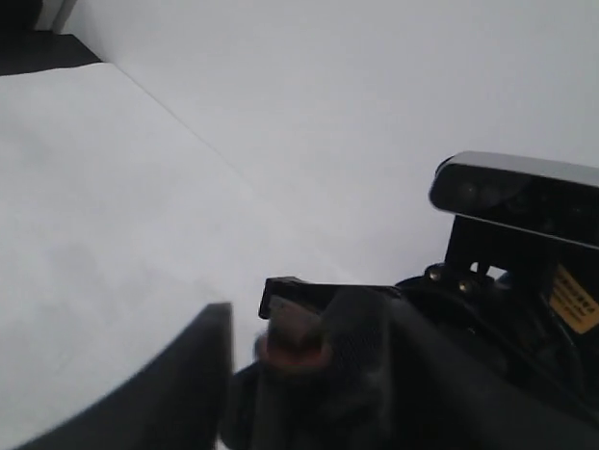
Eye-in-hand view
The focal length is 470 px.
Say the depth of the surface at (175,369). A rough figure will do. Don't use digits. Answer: eighty-eight millimetres
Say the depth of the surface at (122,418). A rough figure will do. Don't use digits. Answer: seventy-three millimetres
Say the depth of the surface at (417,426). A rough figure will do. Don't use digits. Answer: sixty-nine millimetres
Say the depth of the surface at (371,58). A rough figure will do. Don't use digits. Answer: five hundred seventy-five millimetres
